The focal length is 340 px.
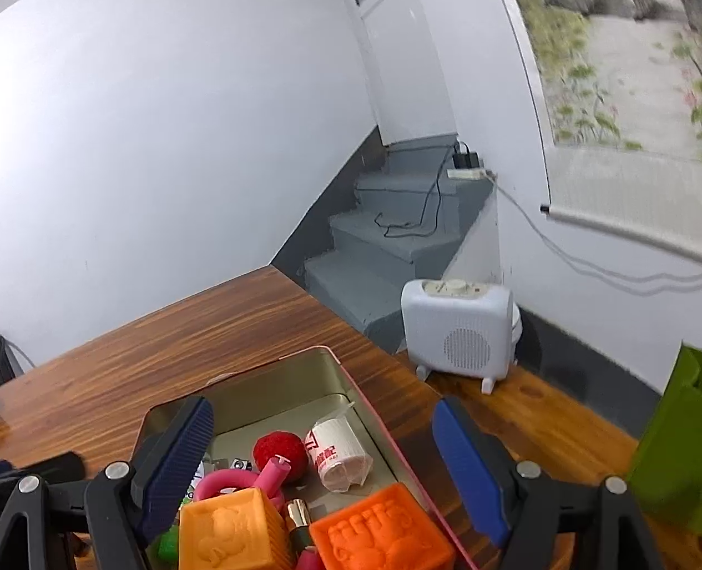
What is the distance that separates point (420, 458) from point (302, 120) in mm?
1866

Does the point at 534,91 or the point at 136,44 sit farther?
the point at 136,44

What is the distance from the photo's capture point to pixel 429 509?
0.431ft

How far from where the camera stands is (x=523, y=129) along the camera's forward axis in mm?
943

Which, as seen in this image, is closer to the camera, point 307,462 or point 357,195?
point 307,462

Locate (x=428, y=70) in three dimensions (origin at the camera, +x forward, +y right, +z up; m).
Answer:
(1.309, 0.372, 0.978)

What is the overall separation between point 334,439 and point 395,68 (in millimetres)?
1844

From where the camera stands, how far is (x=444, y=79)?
1.248m

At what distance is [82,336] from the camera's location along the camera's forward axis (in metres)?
1.541

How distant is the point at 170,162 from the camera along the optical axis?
1.525 metres

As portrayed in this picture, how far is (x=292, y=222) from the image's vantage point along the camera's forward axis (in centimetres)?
188.9

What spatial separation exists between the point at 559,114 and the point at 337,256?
1402 millimetres

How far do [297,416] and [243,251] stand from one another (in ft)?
5.422

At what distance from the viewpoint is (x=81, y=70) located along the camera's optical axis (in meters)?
1.130

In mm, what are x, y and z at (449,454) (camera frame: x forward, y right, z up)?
(98, 33, -54)

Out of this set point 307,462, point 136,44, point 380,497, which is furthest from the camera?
point 136,44

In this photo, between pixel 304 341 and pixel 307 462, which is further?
pixel 304 341

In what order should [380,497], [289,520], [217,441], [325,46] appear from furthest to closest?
[325,46], [217,441], [289,520], [380,497]

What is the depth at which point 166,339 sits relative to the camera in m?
0.521

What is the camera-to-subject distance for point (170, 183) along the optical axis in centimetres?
156.1

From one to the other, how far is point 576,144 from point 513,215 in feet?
1.394

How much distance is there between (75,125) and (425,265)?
1.892 metres

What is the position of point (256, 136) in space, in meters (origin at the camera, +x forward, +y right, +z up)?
(1.670, -0.494, 0.808)
